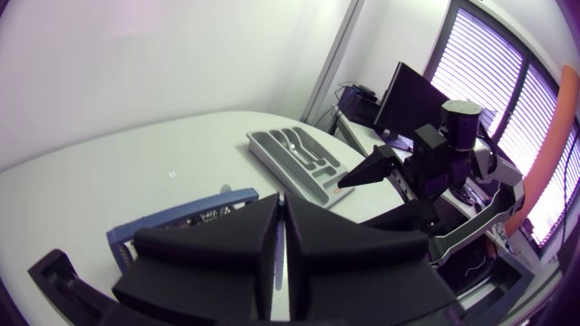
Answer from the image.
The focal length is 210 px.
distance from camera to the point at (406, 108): 118.0 cm
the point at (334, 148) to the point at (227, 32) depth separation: 28.5 cm
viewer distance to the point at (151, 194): 42.4 cm
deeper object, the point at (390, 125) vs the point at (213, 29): the point at (390, 125)
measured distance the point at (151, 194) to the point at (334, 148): 78.9 cm
